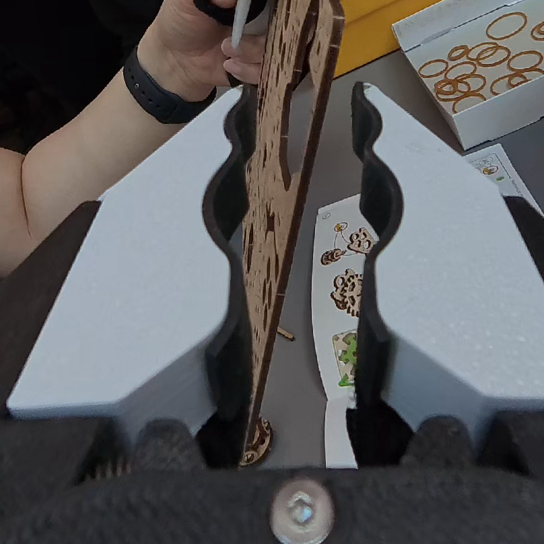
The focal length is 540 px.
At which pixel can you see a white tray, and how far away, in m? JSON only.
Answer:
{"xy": [540, 111], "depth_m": 0.350}

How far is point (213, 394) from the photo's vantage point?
0.080m

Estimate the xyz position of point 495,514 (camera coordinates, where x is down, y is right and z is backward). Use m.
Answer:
(0.021, 0.021, -0.056)

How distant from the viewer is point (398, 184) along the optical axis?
9.5 centimetres

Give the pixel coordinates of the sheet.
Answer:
(295, 118)

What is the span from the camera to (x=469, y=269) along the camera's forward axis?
81 millimetres

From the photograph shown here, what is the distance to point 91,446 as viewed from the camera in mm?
68

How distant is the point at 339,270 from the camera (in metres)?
0.343

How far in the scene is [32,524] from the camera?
5.9 centimetres

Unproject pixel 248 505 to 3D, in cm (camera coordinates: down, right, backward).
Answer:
(2.0, -0.2, -5.8)

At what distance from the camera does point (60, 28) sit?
4.425 ft

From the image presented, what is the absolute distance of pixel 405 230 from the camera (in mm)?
87
